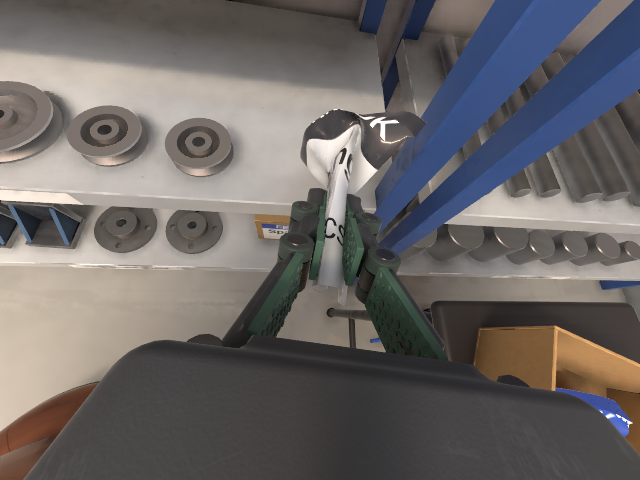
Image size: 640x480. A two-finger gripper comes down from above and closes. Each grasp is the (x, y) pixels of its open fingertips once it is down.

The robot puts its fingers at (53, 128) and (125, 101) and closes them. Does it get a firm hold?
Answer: No

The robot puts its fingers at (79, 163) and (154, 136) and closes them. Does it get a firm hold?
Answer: Yes

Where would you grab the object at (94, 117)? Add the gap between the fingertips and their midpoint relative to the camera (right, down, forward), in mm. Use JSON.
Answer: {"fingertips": [[76, 156], [145, 123]], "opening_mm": 90, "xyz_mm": [-268, -130, 323]}

